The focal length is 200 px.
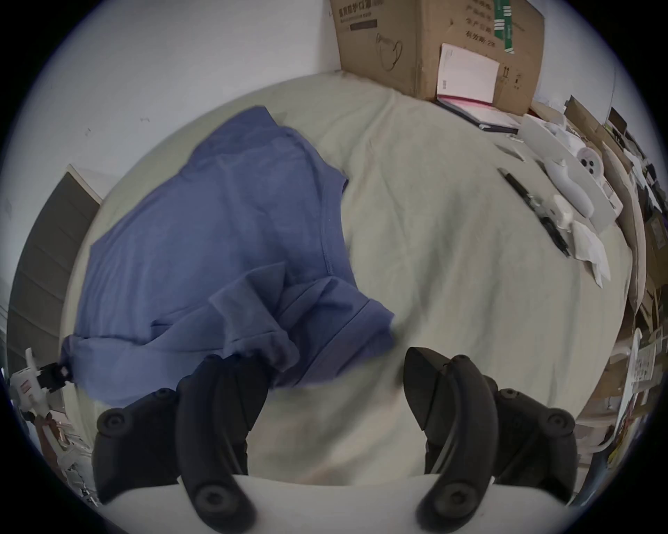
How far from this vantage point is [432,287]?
0.13 metres

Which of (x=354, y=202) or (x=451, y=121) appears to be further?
(x=451, y=121)

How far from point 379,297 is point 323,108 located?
38.4 centimetres

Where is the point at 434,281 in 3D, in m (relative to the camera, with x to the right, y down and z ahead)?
(0.075, 0.010, 0.135)

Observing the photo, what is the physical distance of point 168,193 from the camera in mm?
244

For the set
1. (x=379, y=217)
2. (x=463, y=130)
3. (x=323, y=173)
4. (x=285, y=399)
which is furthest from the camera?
(x=463, y=130)

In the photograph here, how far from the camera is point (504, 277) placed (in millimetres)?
127

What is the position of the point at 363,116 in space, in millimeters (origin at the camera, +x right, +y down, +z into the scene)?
(50, -257, 271)

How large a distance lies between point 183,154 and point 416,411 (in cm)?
62.1

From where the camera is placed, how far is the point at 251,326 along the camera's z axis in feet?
0.44

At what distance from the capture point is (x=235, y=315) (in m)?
0.14

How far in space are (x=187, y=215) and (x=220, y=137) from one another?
0.546ft

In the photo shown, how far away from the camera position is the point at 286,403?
4.40 inches

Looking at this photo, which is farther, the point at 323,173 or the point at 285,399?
the point at 323,173

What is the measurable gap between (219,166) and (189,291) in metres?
0.18

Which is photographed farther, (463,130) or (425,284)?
(463,130)

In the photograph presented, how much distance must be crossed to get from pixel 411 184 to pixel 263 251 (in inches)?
6.77

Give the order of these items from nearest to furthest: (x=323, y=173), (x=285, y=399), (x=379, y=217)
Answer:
(x=285, y=399)
(x=379, y=217)
(x=323, y=173)

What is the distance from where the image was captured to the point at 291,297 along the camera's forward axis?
0.17m

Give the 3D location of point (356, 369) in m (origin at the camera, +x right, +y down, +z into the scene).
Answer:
(0.017, 0.080, 0.142)

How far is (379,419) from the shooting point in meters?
0.10

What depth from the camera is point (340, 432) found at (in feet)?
0.32
